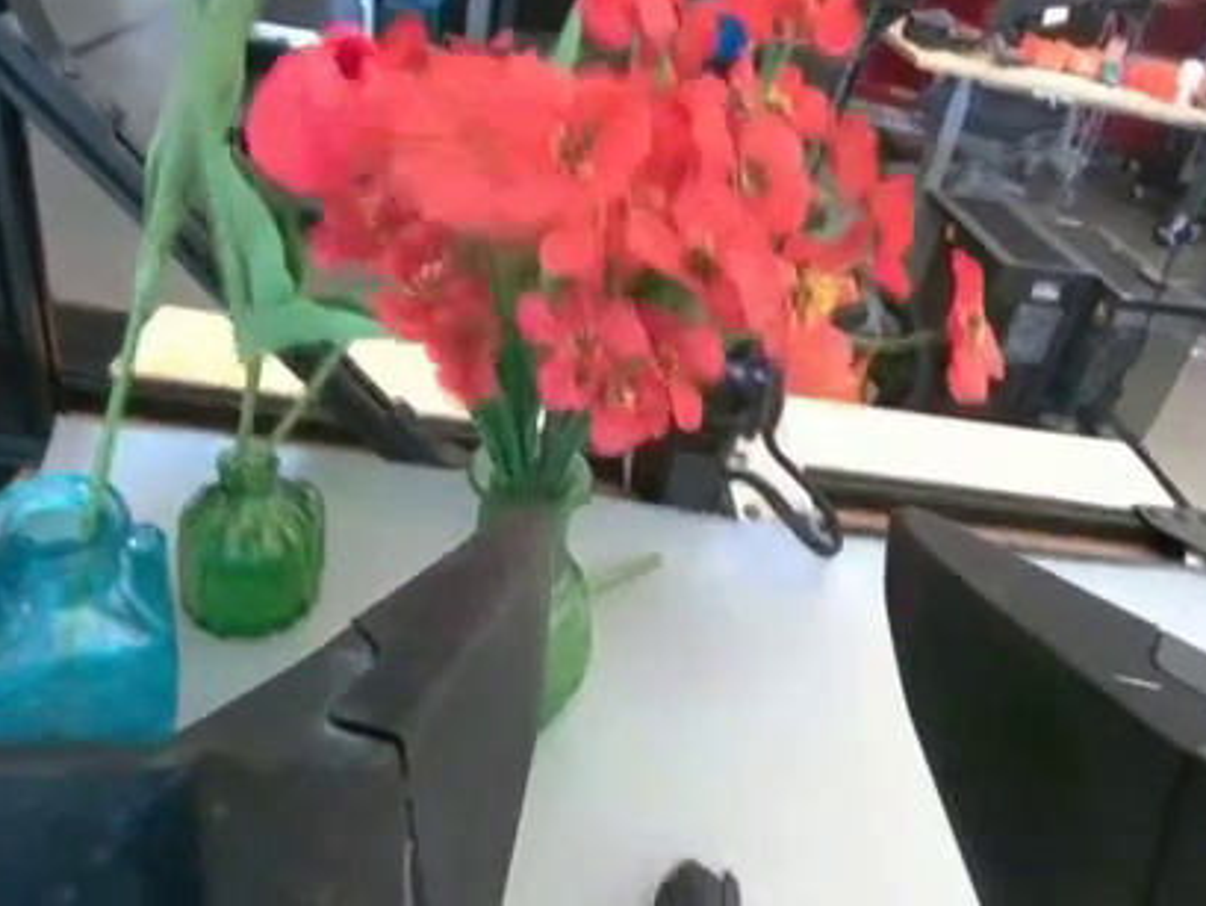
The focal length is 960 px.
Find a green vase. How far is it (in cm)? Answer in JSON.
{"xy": [255, 512], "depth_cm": 43.0}
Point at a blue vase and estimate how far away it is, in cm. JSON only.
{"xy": [63, 644], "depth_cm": 31.1}
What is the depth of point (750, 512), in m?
0.561
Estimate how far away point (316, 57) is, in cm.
22.4
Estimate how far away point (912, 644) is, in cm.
9.7
